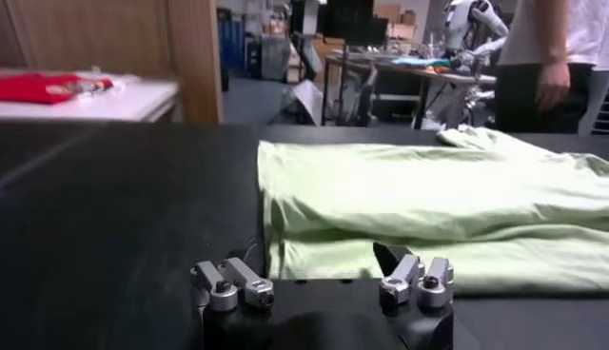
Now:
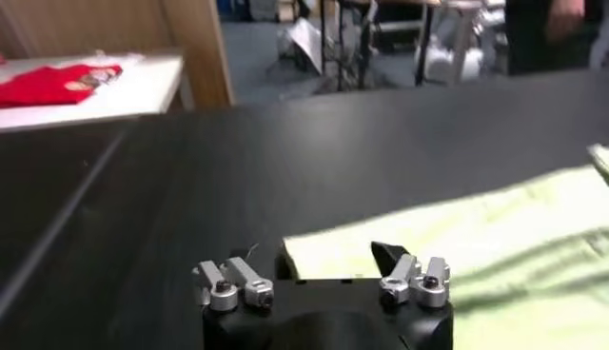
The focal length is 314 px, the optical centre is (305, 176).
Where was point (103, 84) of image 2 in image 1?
[87, 92]
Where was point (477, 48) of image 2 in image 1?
[469, 124]
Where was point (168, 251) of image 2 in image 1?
[79, 247]
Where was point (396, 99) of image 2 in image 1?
[384, 136]
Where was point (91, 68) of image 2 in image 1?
[81, 78]
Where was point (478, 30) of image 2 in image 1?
[470, 105]
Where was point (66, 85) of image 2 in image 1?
[47, 88]
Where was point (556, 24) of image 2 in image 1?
[544, 95]
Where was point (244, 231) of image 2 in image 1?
[181, 236]
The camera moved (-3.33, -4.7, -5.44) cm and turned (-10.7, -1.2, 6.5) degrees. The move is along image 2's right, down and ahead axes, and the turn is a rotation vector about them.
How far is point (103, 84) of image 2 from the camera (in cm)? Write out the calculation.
Same point in image 1: (87, 92)
Lens distortion: small
Corrected for the turn = (87, 92) rotated by (10.7, 1.2, -6.5) degrees = (72, 54)
Disparity in x = 72 - 103 = -31 px
Pixels from centre = 72 - 305 = -233 px
Depth = (focal length * move right - pixels from centre * move ahead) / disparity = (314 * (-3.33) - (-233) * (-5.44)) / (-31) = (-1045.62 - 1267.52) / (-31) = -2313.14 / (-31) = 74.6 cm
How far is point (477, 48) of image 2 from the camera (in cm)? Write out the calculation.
Same point in image 1: (469, 124)
Lens distortion: small
Corrected for the turn = (469, 124) rotated by (10.7, 1.2, -6.5) degrees = (476, 40)
Disparity in y = 40 - 48 = -8 px, too small to triangulate
Depth ≈ 269.4 cm
